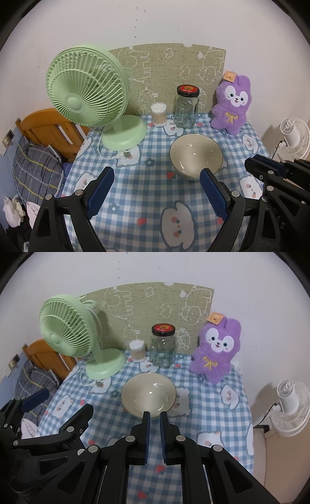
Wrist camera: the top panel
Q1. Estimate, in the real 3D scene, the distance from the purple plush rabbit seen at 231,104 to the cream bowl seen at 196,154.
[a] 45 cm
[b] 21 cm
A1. b

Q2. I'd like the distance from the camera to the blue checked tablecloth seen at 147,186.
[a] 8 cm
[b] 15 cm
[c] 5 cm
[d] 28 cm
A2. d

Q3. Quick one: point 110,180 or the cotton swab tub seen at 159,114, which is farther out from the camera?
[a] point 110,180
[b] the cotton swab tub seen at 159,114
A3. b

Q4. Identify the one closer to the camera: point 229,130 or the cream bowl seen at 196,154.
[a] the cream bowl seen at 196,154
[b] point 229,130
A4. a

